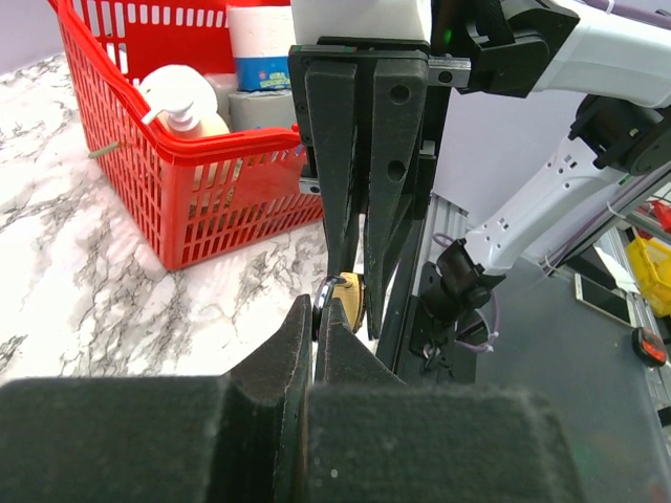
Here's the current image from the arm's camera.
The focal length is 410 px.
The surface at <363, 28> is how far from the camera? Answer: around 17.3 centimetres
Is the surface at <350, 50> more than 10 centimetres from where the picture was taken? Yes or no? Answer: yes
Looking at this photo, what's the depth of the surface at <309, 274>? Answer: around 63.1 centimetres
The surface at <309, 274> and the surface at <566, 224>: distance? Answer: around 55.1 centimetres
